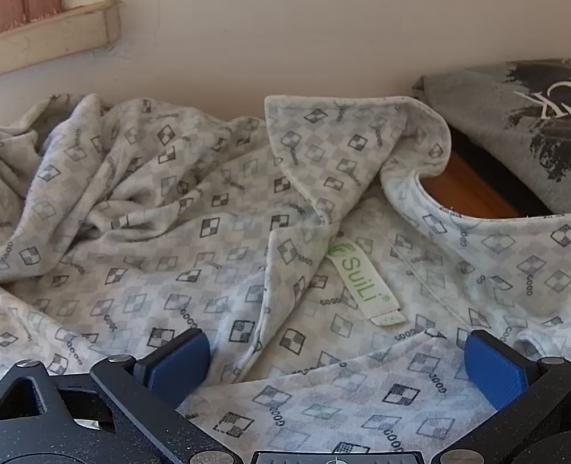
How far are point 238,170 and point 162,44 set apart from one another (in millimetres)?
147

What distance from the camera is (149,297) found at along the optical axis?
0.778 feet

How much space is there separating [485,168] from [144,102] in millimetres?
274

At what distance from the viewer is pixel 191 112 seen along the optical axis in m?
0.313

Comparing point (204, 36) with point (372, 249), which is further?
point (204, 36)

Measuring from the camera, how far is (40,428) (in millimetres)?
63

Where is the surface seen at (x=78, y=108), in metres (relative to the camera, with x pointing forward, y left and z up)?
(0.280, 0.158, 0.093)

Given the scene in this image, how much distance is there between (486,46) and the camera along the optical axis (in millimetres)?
365

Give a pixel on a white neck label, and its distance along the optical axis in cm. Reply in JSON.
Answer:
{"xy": [362, 280], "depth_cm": 20.9}

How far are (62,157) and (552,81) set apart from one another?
405 millimetres

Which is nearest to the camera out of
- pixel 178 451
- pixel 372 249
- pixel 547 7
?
pixel 178 451

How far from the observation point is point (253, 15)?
0.334 m

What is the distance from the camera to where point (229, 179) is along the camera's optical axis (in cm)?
31.5

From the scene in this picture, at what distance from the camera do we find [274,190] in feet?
1.017

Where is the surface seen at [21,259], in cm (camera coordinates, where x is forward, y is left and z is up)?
(23.0, 17.0, -1.5)

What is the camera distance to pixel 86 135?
0.894 feet

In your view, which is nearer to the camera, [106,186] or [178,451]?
[178,451]

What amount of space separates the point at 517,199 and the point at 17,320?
33.4 cm
